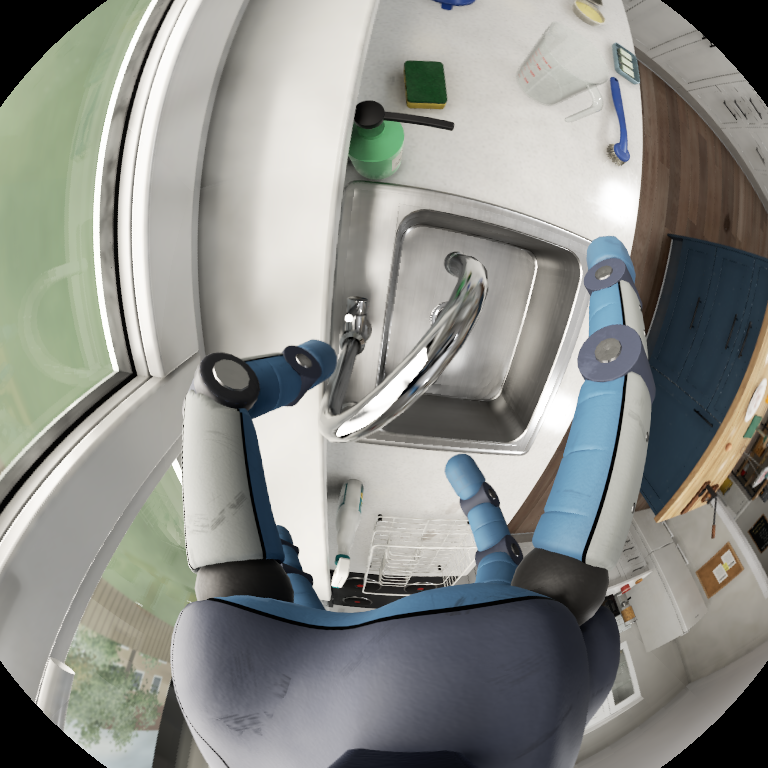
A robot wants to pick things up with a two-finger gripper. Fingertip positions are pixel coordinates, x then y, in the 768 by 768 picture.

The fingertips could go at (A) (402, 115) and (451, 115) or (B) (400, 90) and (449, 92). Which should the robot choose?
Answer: B

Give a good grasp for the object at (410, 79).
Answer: [[399, 86], [449, 88]]

